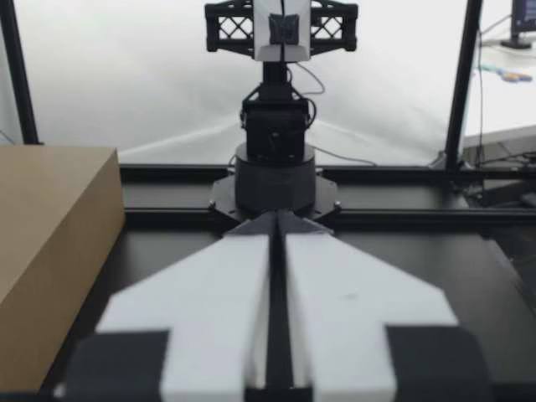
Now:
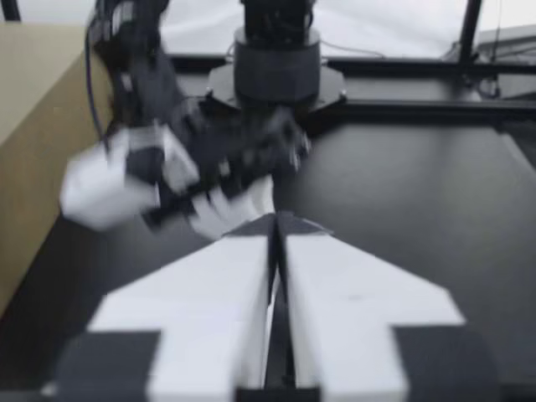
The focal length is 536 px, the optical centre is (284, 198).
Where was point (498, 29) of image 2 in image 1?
[481, 135]
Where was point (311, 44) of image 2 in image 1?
[307, 160]
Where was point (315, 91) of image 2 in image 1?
[311, 202]
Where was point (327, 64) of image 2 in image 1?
[321, 174]
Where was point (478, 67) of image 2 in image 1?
[464, 173]
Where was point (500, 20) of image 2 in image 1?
[482, 125]
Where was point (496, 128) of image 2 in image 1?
[482, 235]
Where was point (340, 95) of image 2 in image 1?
[334, 205]
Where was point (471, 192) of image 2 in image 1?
[460, 299]
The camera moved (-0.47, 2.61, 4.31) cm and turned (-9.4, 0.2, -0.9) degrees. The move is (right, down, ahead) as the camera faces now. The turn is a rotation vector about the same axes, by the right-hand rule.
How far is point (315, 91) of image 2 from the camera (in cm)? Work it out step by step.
In image 1: (311, 202)
Lens distortion: small
Without the rotation = (311, 202) rotated by (9.4, -0.2, 0.9) degrees = (310, 114)
Shift in y = 114 - 91 = 23 px
Pixels from centre = 114 - 198 = -84 px
Depth = (focal length · move down - pixels from centre · move ahead) / shift = (536 · 2.61 - (-84) · 4.31) / 23 = (1398.96 - (-362.04)) / 23 = 1761 / 23 = 76.6 cm
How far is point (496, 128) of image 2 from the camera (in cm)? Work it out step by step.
In image 1: (482, 235)
Lens distortion: small
Without the rotation = (482, 235) rotated by (9.4, -0.2, 0.9) degrees = (480, 150)
Shift in y = 150 - 128 = 22 px
Pixels from centre = 150 - 198 = -48 px
Depth = (focal length · move down - pixels from centre · move ahead) / shift = (536 · 2.61 - (-48) · 4.31) / 22 = (1398.96 - (-206.88)) / 22 = 1605.84 / 22 = 73.0 cm
